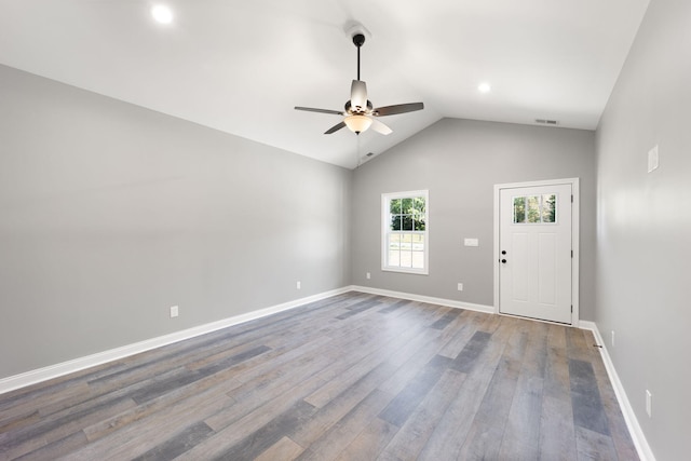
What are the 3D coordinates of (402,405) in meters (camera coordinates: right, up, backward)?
(0.45, -1.39, -2.27)

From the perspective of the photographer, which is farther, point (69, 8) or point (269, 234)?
point (269, 234)

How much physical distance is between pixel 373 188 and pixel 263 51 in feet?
12.2

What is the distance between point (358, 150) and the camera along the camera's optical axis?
18.4 feet

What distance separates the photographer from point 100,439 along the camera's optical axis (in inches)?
75.1

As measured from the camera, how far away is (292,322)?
4.29 m

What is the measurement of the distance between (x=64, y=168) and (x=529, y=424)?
14.9 ft

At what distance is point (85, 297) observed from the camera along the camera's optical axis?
2.89m

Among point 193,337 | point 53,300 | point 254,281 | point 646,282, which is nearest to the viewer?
point 646,282

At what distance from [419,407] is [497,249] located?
3.33 m

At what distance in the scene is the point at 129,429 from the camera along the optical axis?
79.2 inches

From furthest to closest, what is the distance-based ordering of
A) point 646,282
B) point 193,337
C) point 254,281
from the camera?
1. point 254,281
2. point 193,337
3. point 646,282

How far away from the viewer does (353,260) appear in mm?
6500

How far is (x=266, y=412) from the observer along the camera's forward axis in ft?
7.14

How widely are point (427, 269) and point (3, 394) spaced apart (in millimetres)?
5410

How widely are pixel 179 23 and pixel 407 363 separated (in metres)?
3.78

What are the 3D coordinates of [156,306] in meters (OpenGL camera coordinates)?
(-2.24, -0.89, -3.38)

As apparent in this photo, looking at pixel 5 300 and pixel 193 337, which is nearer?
pixel 5 300

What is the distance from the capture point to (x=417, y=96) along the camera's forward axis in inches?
169

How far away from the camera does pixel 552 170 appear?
4.27 metres

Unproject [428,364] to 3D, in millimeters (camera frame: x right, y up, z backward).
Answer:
(852, -1381, -2957)

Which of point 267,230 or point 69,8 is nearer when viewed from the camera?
point 69,8

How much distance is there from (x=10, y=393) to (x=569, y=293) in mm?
6329
